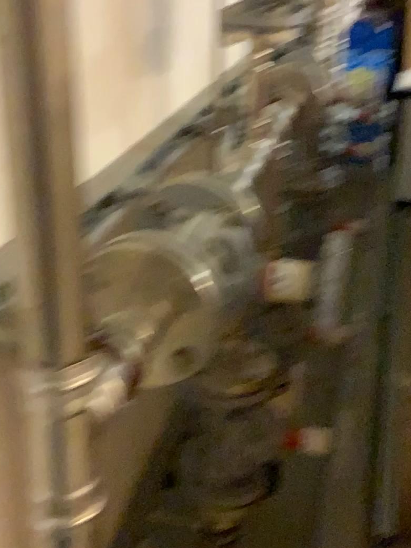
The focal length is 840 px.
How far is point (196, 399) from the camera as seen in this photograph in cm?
143

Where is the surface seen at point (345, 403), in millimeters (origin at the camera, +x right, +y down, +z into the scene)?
(470, 434, 2815)

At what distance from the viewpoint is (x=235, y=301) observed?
0.98 meters

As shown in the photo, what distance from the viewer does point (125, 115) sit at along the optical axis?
4.66ft

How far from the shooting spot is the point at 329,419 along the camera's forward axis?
8.94 ft

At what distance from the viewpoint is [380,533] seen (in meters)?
2.42

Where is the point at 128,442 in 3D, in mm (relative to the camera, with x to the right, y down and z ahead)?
(-130, 287, 1440)

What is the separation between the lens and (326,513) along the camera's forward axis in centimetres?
236

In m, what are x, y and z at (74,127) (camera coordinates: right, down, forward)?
(-0.15, -0.17, 0.98)

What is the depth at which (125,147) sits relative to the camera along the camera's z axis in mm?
1438

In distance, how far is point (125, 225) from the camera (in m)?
1.02

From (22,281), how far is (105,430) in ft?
2.45

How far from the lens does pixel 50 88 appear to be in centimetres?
70
